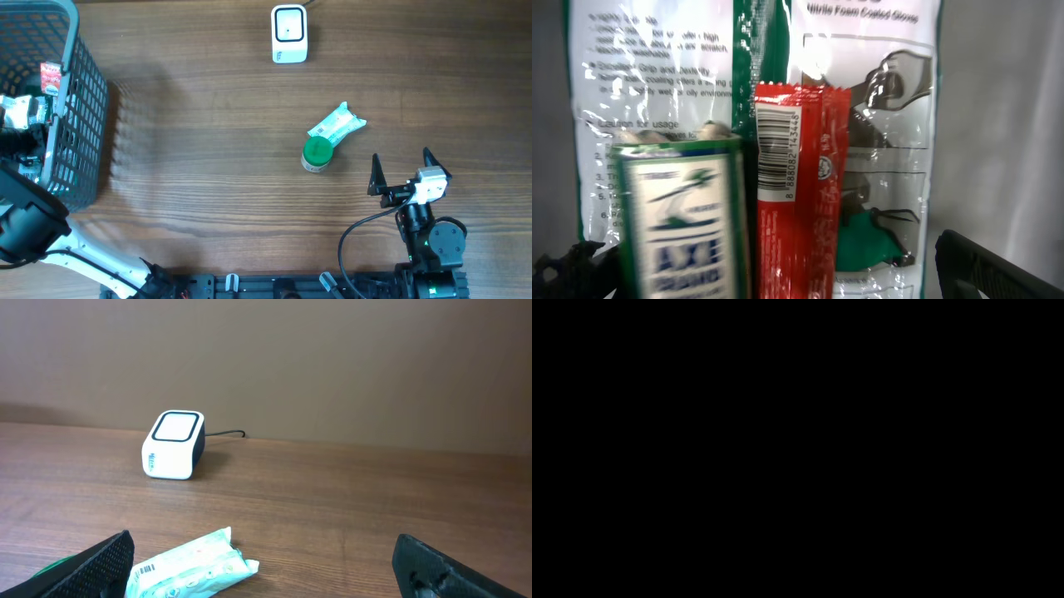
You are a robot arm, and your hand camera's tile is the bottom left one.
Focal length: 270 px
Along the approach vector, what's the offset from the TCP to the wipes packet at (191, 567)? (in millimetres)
Approximately 120 millimetres.

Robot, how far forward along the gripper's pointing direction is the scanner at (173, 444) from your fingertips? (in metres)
Approximately 0.341 metres.

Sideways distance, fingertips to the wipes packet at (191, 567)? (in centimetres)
Left: 7.2 centimetres.

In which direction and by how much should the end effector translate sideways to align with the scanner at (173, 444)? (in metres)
Left: 0.154 metres.

